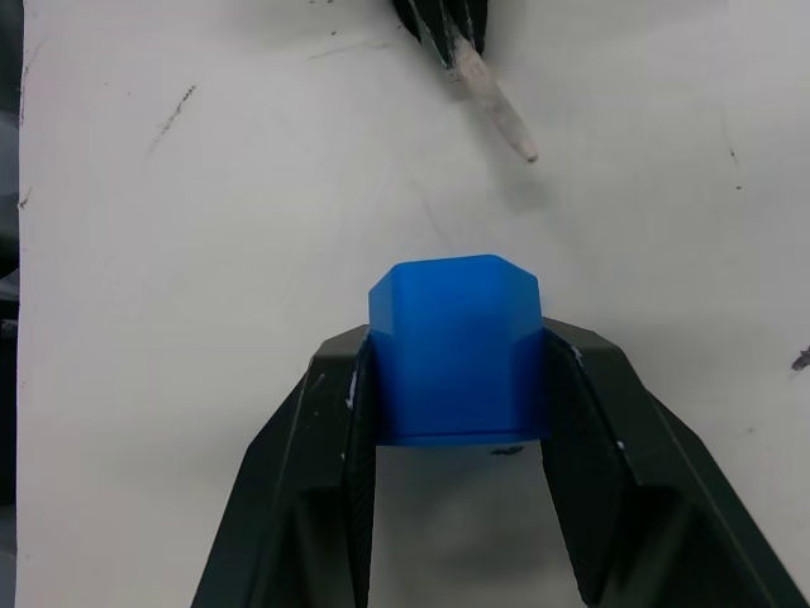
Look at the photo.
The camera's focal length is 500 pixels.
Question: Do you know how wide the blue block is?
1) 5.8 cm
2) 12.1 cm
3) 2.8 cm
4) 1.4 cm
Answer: 3

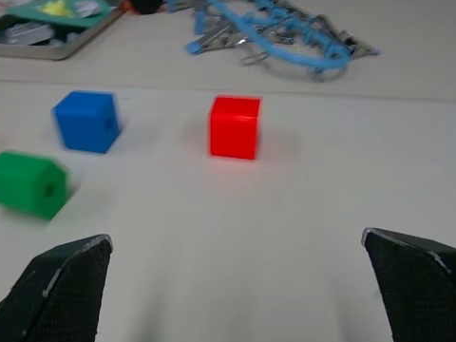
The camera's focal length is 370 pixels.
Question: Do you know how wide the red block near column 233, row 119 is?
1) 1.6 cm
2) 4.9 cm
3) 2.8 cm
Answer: 3

